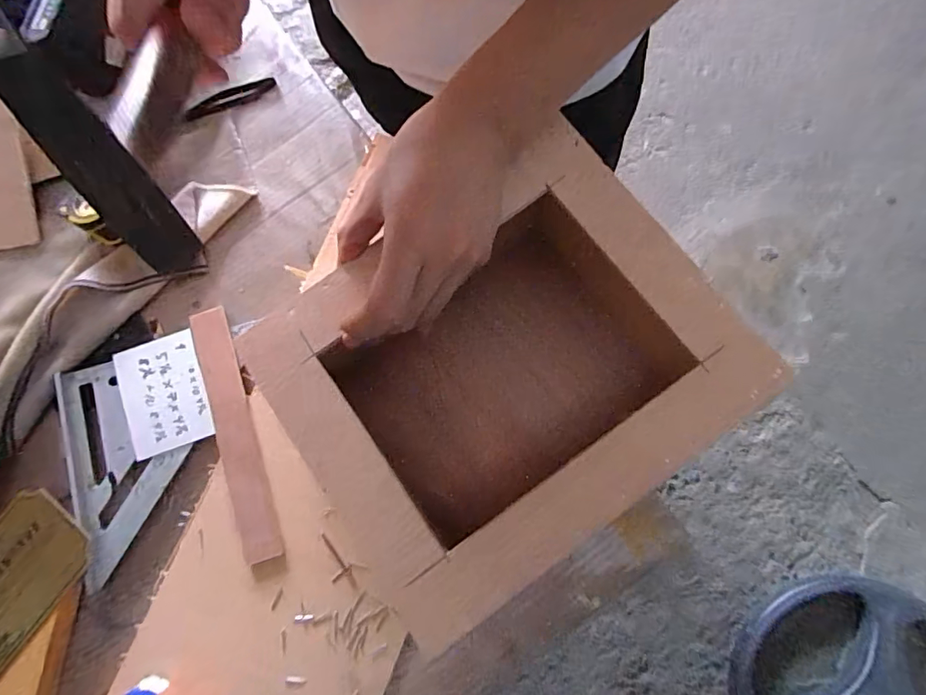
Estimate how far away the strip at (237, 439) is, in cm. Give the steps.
Opposite edges: (206, 309), (267, 563)
Actual size ~ 21.8 cm
Apparent size = sqrt((267 - 206)**2 + (563 - 309)**2) = 261 px
Focal length ~ 500 px
Distance from the camera = focal length * actual size / apparent size = 500 * 21.8 / 261 = 41.8 cm
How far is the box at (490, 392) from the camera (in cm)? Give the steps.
Opposite edges: (328, 526), (685, 254)
Actual size ~ 31.5 cm
Apparent size = sqrt((685 - 328)**2 + (526 - 254)**2) = 449 px
Distance from the camera = focal length * actual size / apparent size = 500 * 31.5 / 449 = 35.1 cm
